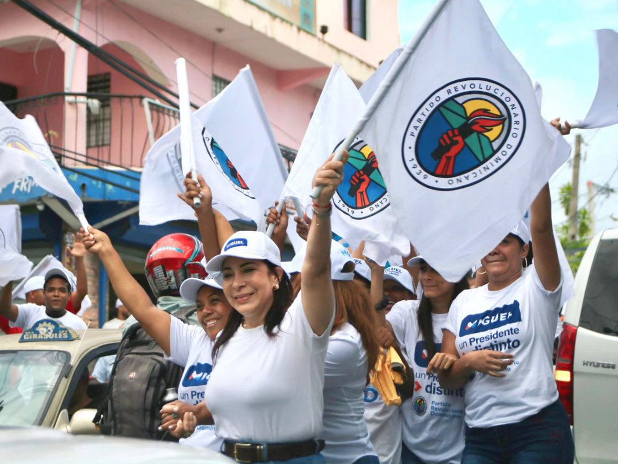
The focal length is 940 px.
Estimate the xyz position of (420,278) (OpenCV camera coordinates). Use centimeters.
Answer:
(62, 26, 523)

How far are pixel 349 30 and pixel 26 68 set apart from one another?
7.34m

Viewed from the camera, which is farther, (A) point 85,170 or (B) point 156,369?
(A) point 85,170

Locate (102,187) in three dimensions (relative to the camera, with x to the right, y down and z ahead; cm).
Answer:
(-310, -66, 1408)

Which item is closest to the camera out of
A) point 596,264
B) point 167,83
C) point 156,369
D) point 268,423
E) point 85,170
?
point 268,423

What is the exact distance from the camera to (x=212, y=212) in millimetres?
5283

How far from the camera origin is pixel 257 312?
12.7ft

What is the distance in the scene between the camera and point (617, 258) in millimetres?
5656

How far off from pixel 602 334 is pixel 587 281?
414mm

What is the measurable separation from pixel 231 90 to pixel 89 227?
145 cm

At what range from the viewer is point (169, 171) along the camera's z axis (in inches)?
247

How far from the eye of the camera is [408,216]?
13.8 ft

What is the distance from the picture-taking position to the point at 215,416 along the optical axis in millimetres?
3786

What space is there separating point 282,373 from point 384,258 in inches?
77.7

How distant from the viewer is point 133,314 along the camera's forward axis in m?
4.54

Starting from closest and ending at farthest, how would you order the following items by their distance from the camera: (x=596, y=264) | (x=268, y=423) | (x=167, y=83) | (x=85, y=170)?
(x=268, y=423)
(x=596, y=264)
(x=85, y=170)
(x=167, y=83)

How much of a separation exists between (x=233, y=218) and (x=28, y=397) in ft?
5.99

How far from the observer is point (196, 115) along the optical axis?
5.90 m

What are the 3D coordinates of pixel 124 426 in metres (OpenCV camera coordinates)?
(-0.87, 0.91, 4.43)

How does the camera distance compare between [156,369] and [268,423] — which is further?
[156,369]

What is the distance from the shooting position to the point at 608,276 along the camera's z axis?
5.60 metres

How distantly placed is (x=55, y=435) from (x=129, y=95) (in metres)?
12.6

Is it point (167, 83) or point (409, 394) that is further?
point (167, 83)
